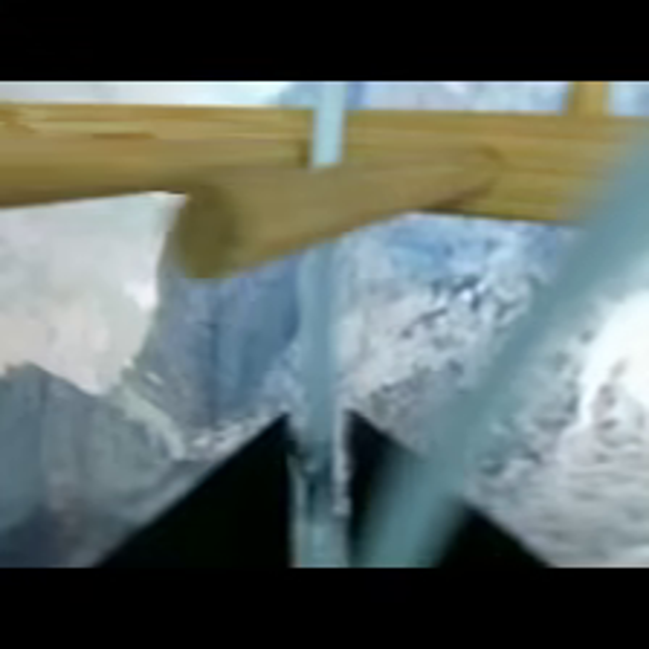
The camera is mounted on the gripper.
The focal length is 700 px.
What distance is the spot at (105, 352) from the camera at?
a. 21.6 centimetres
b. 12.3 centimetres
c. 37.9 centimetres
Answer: a.
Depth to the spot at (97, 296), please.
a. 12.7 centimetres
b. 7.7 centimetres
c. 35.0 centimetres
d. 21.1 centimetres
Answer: d.
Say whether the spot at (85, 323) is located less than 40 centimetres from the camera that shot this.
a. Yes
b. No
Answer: a.
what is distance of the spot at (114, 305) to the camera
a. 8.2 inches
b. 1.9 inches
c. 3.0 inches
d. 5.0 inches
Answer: a.
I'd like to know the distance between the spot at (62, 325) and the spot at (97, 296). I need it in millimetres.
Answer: 19 millimetres
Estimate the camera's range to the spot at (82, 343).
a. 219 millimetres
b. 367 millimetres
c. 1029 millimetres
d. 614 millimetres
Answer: a.
